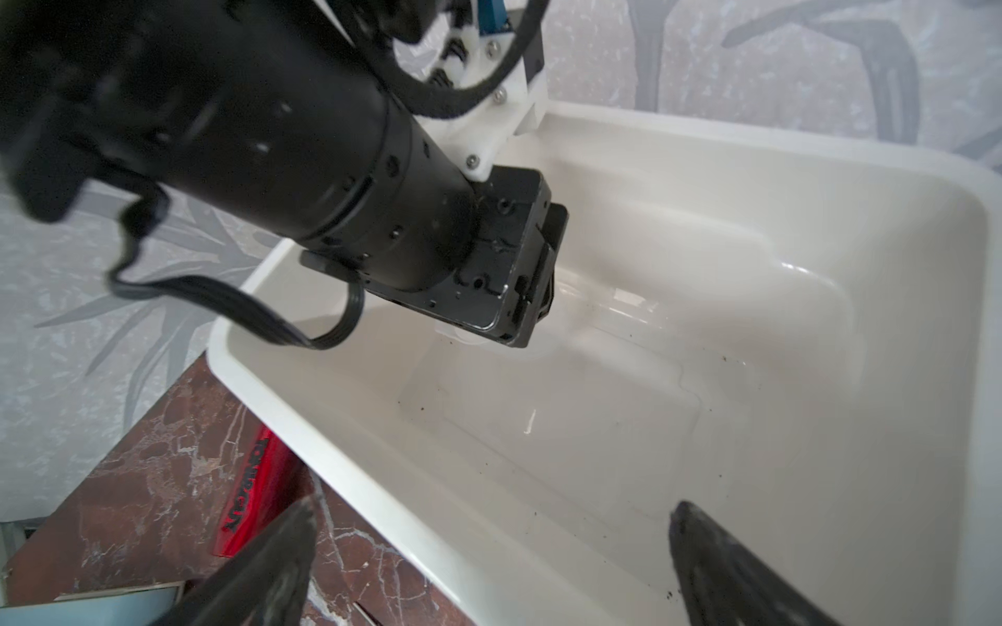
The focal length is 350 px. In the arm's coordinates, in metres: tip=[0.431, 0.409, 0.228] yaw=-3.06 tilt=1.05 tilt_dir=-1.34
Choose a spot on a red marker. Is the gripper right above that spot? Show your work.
Red marker: pixel (262, 496)
Where the gripper would land: (555, 539)
Offset right in the image ≈ -0.240 m
Offset up in the image ≈ 0.033 m
Image right, in the arm's axes = (cos(yaw), sin(yaw)) = (cos(-3.06), sin(-3.06)) = (-0.997, -0.082)
Image up, in the arm's axes = (-sin(yaw), cos(yaw)) = (0.082, -0.997)
Move = offset right × image right + offset up × image up = -0.240 × (-0.997, -0.082) + 0.033 × (0.082, -0.997) = (0.242, -0.013) m
Target = tip + move = (0.431, 0.409) + (0.242, -0.013) = (0.673, 0.396) m
Length of the move = √(0.242² + (-0.013)²) = 0.242 m
Lined up (within 0.02 m)? 0.242 ≥ 0.02, so no
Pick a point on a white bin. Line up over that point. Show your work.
White bin: pixel (760, 363)
Where the gripper would land: (555, 539)
Offset right in the image ≈ 0.173 m
Offset up in the image ≈ 0.108 m
Image right, in the arm's axes = (cos(yaw), sin(yaw)) = (cos(-3.06), sin(-3.06)) = (-0.997, -0.082)
Image up, in the arm's axes = (-sin(yaw), cos(yaw)) = (0.082, -0.997)
Move = offset right × image right + offset up × image up = 0.173 × (-0.997, -0.082) + 0.108 × (0.082, -0.997) = (-0.164, -0.122) m
Target = tip + move = (0.431, 0.409) + (-0.164, -0.122) = (0.267, 0.287) m
Length of the move = √((-0.164)² + (-0.122)²) = 0.204 m
Lined up before the move (within 0.02 m)? 0.204 ≥ 0.02, so no
